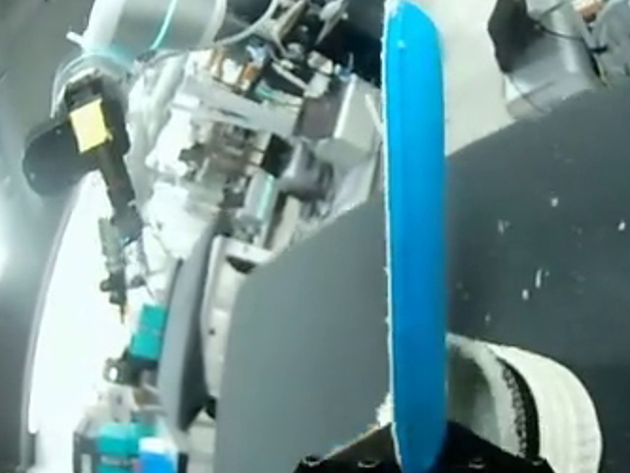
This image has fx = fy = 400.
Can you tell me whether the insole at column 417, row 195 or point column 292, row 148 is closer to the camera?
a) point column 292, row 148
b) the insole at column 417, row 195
b
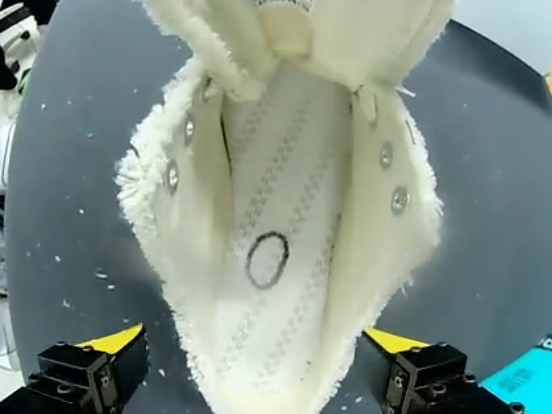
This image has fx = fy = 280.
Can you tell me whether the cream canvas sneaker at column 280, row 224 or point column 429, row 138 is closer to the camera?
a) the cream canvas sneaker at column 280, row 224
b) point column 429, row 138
a
